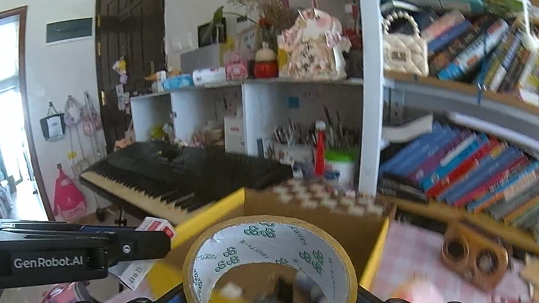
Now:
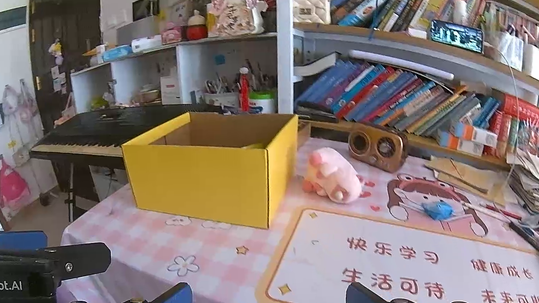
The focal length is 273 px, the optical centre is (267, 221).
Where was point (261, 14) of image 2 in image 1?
[343, 55]
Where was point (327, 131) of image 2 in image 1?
[414, 215]
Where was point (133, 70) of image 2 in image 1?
[195, 102]
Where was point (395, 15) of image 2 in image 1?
[502, 69]
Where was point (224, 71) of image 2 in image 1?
[298, 117]
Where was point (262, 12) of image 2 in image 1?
[345, 52]
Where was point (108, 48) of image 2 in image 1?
[170, 75]
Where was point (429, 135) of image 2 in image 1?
[526, 229]
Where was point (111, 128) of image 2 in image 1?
[164, 172]
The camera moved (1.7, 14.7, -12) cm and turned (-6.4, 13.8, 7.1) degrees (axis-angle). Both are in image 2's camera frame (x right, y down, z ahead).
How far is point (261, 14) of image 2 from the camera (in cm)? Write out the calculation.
In image 1: (343, 55)
Lens distortion: too large to triangulate
Depth by eye ≈ 63.5 cm
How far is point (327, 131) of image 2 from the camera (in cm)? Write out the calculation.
In image 1: (414, 215)
Lens distortion: too large to triangulate
Depth by eye ≈ 77.1 cm
